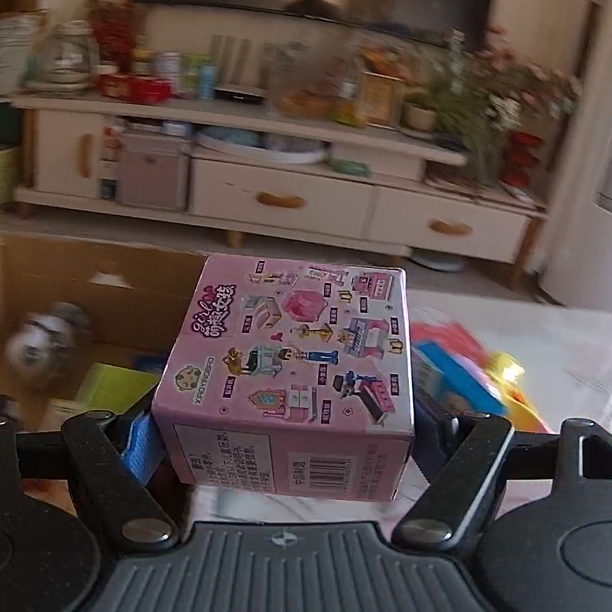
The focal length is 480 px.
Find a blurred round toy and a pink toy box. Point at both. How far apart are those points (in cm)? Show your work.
Blurred round toy: pixel (42, 341), depth ≈ 29.8 cm
Pink toy box: pixel (296, 344), depth ≈ 12.2 cm
Gap in the image plane ≈ 17.8 cm
Depth gap = 29.8 - 12.2 = 17.6 cm
Distance = √(gap in the image plane² + depth gap²) = √(17.8² + 17.6²) = 25.0 cm
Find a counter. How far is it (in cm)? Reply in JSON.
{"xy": [604, 382], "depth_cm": 44.3}
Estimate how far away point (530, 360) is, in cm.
46.5
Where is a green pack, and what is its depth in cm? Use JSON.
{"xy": [117, 386], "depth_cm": 23.7}
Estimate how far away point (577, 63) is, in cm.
137.9
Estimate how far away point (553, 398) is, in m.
0.41
